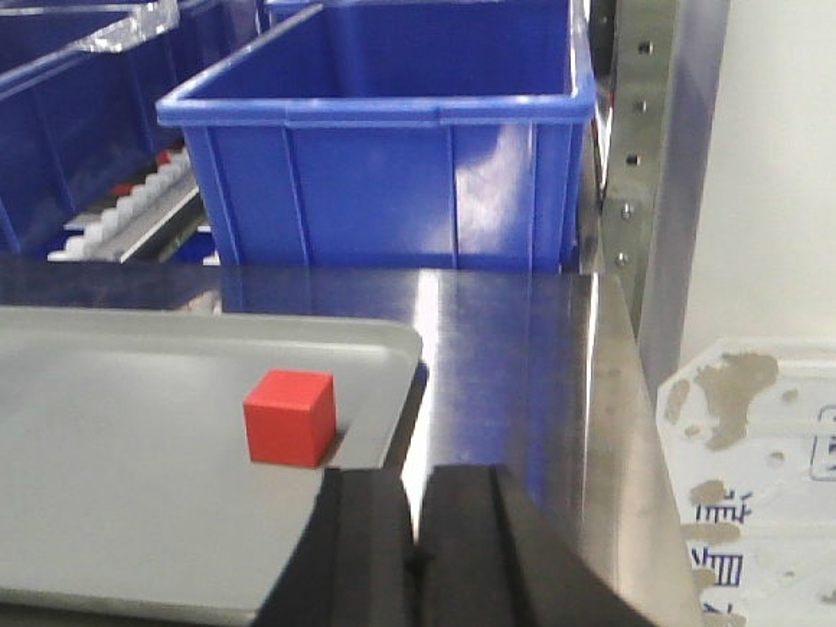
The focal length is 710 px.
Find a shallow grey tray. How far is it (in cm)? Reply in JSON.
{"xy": [113, 493], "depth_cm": 34.5}
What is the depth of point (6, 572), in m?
0.302
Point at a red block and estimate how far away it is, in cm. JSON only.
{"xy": [288, 410], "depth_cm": 34.3}
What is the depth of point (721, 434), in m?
0.817
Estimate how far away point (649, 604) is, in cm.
27.6
